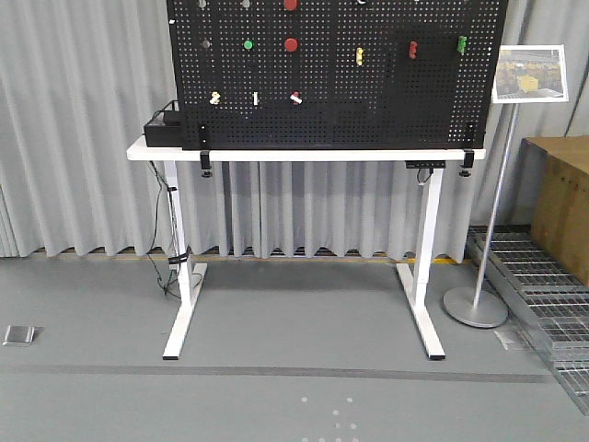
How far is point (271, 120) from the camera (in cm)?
144.1
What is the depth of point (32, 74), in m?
2.128
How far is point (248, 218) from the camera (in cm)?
240.5
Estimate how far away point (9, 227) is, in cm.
241.1
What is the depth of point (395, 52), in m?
1.362
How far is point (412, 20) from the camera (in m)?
1.332
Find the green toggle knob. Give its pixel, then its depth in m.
(462, 40), 1.339 m
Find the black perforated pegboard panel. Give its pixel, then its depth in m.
(262, 75), 1.373 m
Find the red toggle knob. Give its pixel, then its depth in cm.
(413, 45), 134.8 cm
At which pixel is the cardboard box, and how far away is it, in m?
(555, 168), 2.007 m
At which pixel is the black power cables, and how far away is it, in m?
(176, 251), 1.909 m
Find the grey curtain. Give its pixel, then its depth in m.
(80, 80), 2.098 m
